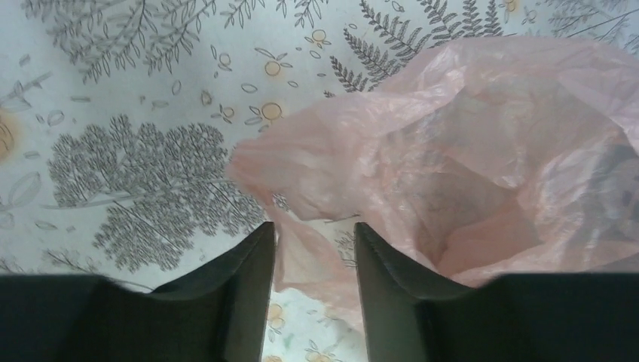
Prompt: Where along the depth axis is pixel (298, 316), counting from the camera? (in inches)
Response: approx. 8.9 in

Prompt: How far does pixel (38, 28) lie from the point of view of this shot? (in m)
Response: approx. 0.152 m

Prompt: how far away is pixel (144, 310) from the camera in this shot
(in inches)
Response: approx. 1.6 in

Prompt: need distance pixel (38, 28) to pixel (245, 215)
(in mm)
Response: approx. 136 mm

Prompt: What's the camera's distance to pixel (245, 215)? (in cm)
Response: approx. 19.9 cm

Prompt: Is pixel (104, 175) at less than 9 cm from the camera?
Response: no

